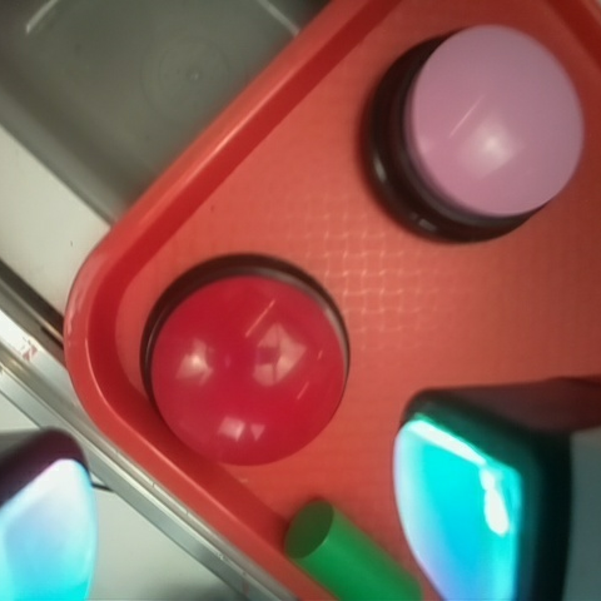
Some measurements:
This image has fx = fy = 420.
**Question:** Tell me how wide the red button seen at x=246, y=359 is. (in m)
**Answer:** roughly 0.071 m

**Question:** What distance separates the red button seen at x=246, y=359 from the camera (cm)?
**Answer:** roughly 13.9 cm

